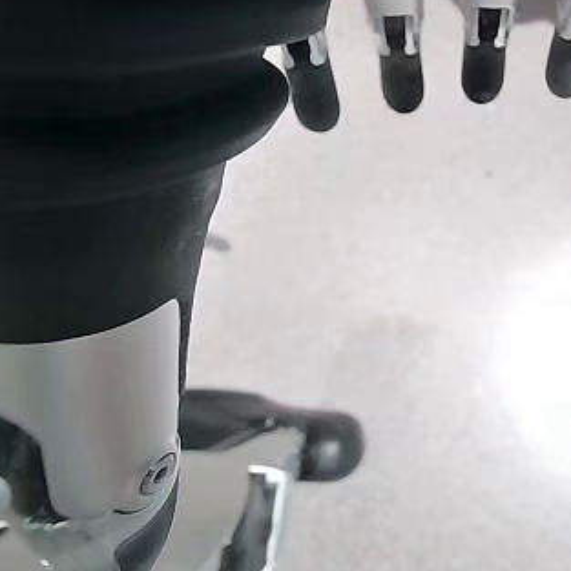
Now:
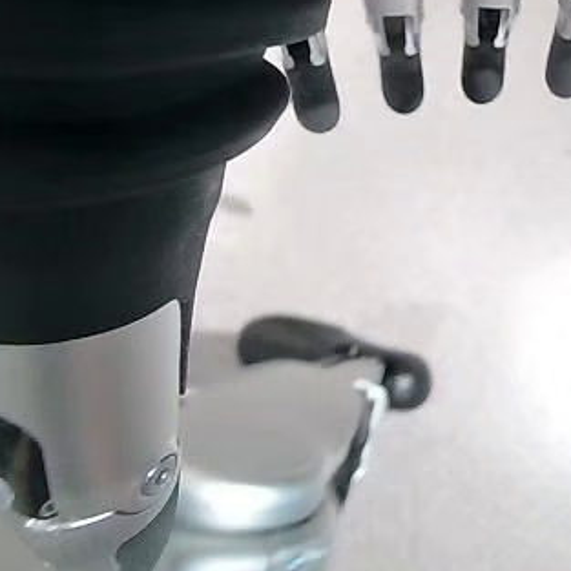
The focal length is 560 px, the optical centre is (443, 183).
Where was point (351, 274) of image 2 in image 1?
[267, 332]
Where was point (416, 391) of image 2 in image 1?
[344, 458]
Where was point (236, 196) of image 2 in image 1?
hidden
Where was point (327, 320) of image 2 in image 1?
[244, 386]
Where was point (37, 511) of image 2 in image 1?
on the gripper
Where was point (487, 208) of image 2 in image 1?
[410, 243]
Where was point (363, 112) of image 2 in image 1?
[267, 153]
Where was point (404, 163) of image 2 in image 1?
[315, 204]
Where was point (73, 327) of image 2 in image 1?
on the gripper
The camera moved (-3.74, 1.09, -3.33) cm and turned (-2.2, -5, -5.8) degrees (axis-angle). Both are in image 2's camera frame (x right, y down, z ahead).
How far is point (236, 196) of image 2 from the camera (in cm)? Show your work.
Same point in image 1: hidden, so can't triangulate
Depth ≈ 62.7 cm
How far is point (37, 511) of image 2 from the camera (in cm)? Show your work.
Same point in image 1: it moves with the camera, so can't triangulate
Depth ≈ 6.2 cm
